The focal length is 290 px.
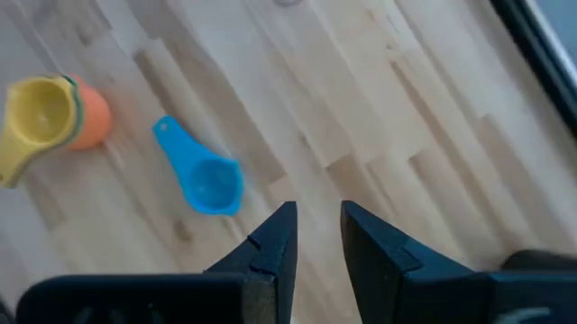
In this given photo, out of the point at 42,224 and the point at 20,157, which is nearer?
the point at 20,157

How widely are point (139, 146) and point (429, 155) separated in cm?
36.2

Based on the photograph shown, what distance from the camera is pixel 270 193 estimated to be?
1.196 ft

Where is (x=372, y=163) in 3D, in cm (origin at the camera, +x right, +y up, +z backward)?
(9.6, 0.0, -36.0)

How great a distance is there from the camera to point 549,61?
1.099 ft

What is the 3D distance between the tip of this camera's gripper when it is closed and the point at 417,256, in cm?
4.7

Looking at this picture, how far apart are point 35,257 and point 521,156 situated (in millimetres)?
629

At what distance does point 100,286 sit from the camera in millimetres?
33

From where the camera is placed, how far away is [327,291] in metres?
0.367

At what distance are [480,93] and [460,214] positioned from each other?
0.151 m

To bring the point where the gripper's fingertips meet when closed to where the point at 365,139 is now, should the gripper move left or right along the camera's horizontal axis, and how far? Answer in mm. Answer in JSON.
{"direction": "right", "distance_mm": 76}

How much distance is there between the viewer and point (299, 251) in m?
0.366

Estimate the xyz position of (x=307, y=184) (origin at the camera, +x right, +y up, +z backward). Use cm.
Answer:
(1.6, -2.6, -36.3)

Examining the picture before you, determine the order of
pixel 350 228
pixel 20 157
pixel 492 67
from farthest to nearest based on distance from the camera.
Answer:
pixel 492 67, pixel 20 157, pixel 350 228

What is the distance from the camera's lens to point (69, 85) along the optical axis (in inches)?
11.96

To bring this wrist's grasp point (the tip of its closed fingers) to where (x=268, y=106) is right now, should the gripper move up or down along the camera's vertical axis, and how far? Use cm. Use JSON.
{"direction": "up", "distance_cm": 8.8}

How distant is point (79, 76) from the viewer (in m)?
0.366

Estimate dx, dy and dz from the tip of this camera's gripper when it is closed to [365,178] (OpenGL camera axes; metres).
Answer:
(0.077, -0.001, -0.251)

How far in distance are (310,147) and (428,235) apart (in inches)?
7.21

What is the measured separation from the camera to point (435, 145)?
35.7 centimetres

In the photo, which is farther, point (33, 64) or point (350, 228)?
point (33, 64)

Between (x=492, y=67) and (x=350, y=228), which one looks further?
(x=492, y=67)

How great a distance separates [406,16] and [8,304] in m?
0.625

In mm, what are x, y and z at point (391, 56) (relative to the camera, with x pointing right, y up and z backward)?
(118, 130, -354)

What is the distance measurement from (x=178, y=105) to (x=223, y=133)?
6.6cm

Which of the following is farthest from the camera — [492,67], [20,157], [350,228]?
[492,67]

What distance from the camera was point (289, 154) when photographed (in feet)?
1.188
